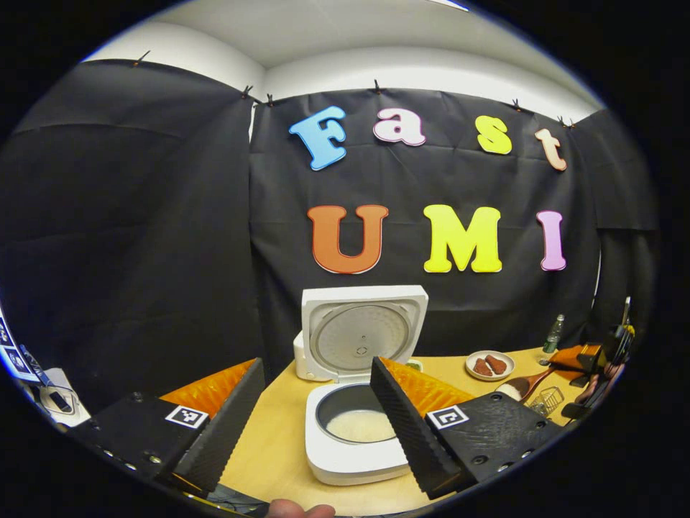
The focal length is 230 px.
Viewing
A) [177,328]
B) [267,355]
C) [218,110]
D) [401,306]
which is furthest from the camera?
[267,355]

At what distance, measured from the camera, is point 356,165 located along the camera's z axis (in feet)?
2.786

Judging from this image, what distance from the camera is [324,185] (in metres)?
0.872

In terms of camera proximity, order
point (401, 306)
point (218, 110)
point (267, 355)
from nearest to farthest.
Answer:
1. point (401, 306)
2. point (218, 110)
3. point (267, 355)

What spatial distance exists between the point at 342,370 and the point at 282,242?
0.614 m

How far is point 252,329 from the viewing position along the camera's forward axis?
86.0 centimetres

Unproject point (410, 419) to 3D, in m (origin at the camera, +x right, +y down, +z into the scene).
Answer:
(0.030, 0.079, 0.074)

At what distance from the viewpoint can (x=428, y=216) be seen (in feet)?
2.666

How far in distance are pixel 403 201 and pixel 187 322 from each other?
91.2cm

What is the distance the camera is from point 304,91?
826 millimetres

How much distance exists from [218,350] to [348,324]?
611mm

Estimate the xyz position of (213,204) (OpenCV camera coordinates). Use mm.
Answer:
(-462, -221, 694)

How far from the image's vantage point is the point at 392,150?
0.820m

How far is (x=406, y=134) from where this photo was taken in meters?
0.792

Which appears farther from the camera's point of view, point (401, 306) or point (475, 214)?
point (475, 214)

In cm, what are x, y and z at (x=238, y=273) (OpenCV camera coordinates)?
(-40.7, 6.5, 81.5)

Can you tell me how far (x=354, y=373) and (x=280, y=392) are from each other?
0.866ft

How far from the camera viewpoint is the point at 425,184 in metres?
0.813

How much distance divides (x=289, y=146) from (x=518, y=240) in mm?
1068

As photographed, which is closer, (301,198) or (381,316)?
(381,316)

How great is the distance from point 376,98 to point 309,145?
41.2 cm

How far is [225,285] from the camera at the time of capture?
748 millimetres

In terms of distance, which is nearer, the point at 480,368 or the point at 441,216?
the point at 480,368
